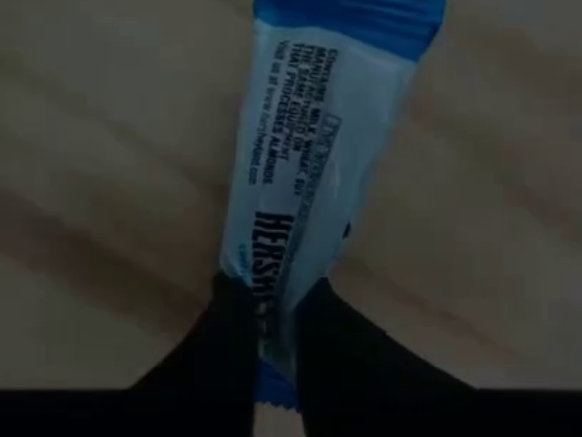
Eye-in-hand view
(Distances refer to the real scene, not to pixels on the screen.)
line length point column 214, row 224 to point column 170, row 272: 1.6 centimeters.
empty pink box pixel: No empty pink box in this image.
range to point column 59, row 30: 10.1 centimeters.
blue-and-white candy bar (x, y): column 321, row 113
